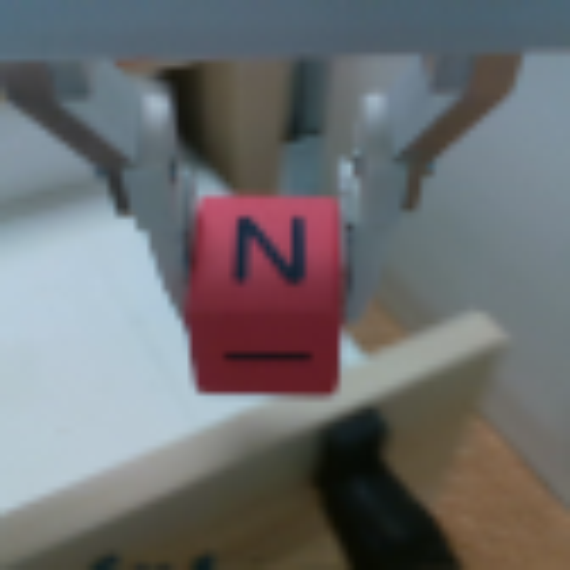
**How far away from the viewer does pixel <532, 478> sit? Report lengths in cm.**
42 centimetres

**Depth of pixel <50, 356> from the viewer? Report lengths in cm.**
32 centimetres

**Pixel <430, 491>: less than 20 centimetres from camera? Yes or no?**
No

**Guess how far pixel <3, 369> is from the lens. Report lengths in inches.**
12 inches

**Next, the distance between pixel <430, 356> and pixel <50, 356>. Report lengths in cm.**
17 centimetres

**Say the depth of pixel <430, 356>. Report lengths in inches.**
10 inches

